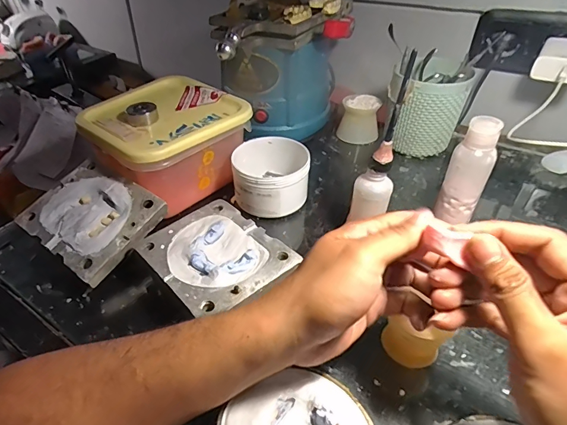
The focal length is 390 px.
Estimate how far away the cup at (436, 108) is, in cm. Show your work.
Edge pixels: (432, 57), (432, 156)
Actual span ≈ 13.5 cm
Apparent span = 156 − 57 = 99 px
Depth = focal length × actual span / apparent span = 390 × 13.5 / 99 = 53.2 cm
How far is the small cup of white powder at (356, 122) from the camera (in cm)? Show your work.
Edge pixels: (359, 94), (359, 144)
Actual span ≈ 7.7 cm
Apparent span = 144 − 94 = 50 px
Depth = focal length × actual span / apparent span = 390 × 7.7 / 50 = 60.1 cm
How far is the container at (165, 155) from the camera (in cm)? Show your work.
Edge pixels: (111, 173), (239, 97)
Actual span ≈ 19.1 cm
Apparent span = √((239 − 111)² + (173 − 97)²) = 149 px
Depth = focal length × actual span / apparent span = 390 × 19.1 / 149 = 50.0 cm
